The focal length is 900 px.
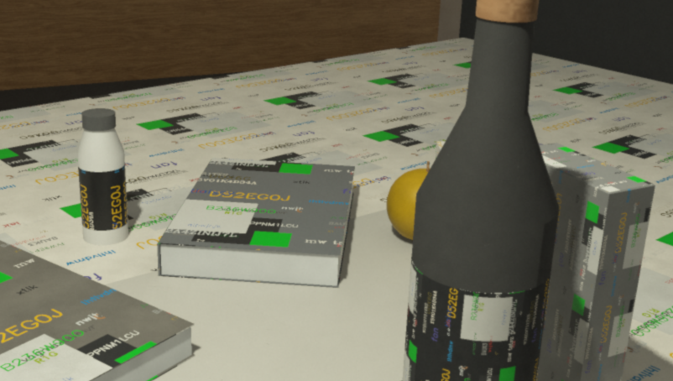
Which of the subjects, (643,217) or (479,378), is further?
(643,217)

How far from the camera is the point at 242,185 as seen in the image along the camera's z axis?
3.039ft

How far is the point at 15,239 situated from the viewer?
0.859m

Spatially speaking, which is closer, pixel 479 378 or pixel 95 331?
pixel 479 378

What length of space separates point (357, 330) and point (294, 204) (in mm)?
198

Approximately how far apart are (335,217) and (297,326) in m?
0.157

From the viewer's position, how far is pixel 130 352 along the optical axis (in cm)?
62.6

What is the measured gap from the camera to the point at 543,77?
1567 millimetres

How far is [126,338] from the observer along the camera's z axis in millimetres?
642

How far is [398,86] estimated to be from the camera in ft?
4.832

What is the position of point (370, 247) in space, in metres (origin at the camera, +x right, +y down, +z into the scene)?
(0.033, 0.055, 0.870)

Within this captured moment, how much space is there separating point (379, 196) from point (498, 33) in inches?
22.41

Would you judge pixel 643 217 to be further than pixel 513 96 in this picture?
Yes

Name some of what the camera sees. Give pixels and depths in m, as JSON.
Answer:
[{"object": "bottle", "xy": [101, 180], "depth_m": 0.831}, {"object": "book", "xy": [262, 224], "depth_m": 0.832}]

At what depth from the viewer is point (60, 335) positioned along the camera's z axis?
25.33 inches

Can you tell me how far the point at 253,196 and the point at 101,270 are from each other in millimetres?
170

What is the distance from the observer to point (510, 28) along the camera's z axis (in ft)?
1.430

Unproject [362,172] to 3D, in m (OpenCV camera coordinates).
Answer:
(0.030, -0.021, 1.073)
